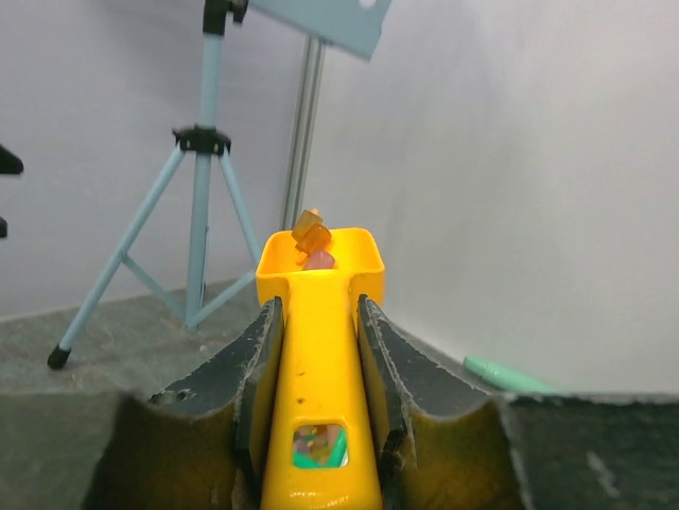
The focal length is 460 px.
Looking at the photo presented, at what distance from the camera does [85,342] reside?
592mm

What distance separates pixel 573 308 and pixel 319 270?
1.811 feet

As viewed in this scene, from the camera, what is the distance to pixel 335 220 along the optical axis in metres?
0.925

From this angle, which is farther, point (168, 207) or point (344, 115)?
point (344, 115)

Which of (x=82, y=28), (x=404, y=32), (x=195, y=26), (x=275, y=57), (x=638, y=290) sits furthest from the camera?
(x=275, y=57)

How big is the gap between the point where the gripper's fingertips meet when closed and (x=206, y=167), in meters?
0.447

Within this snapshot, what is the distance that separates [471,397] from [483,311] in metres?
0.676

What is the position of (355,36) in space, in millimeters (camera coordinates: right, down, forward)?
(19, -250, 524)

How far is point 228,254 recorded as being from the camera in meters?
0.936

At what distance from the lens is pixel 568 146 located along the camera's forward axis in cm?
61.1

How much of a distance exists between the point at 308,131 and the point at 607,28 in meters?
0.541

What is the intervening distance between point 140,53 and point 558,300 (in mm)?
703

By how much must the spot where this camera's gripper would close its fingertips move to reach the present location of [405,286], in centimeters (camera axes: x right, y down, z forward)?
(12.2, 3.8, 66.6)

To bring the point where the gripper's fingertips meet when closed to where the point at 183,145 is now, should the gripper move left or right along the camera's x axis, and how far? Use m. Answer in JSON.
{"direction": "left", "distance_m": 0.176}

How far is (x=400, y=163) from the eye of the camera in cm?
80.1

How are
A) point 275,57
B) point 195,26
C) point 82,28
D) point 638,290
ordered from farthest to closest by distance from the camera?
point 275,57
point 195,26
point 82,28
point 638,290

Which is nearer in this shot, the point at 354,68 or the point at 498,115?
the point at 498,115

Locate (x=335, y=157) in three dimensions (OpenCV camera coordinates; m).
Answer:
(-0.008, -0.192, 0.911)

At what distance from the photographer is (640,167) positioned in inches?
21.89

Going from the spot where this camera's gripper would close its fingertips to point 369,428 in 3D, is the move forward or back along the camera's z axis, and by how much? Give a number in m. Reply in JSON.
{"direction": "back", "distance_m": 0.045}

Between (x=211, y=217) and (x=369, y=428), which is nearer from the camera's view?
(x=369, y=428)

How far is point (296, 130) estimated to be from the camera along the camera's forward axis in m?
0.937

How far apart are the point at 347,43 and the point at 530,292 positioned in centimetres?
42.0

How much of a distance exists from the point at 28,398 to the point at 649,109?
666 millimetres

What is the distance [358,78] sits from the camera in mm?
850

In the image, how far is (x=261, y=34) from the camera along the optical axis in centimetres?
80.8

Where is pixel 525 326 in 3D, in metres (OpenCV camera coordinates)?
(0.270, 0.104, 0.670)
